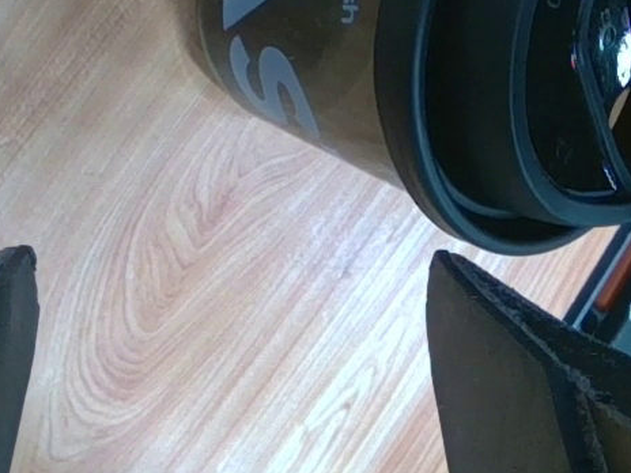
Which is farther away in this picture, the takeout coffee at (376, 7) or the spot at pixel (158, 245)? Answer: The spot at pixel (158, 245)
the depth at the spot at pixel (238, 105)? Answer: 243 mm
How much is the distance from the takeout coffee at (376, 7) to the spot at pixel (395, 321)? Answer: 169 mm
